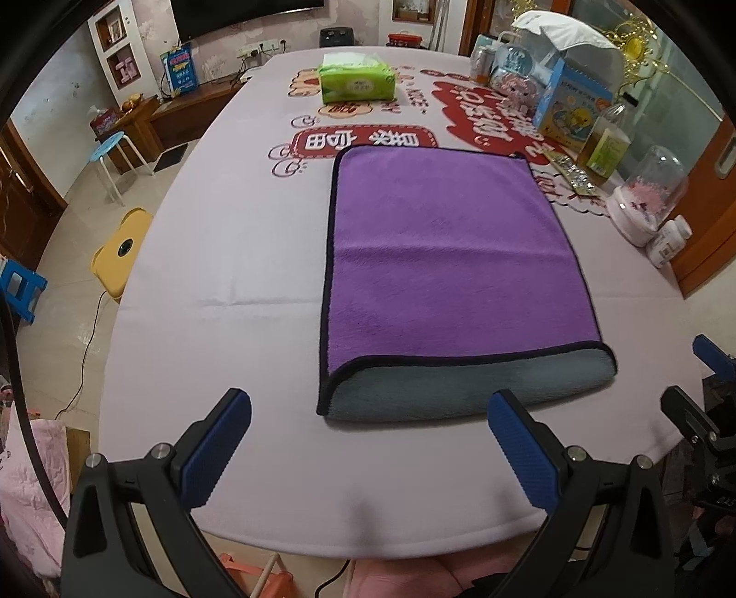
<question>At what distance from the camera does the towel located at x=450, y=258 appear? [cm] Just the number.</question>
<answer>26.6</answer>
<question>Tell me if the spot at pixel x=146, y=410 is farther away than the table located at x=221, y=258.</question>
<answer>no</answer>
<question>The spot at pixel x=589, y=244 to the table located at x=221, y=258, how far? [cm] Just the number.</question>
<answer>46.3</answer>
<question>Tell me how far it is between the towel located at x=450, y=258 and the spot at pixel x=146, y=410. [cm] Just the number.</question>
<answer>33.8</answer>
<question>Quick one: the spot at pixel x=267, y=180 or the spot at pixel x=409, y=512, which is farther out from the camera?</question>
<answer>spot at pixel x=267, y=180</answer>
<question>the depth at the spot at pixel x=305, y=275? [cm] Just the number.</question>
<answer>26.1</answer>
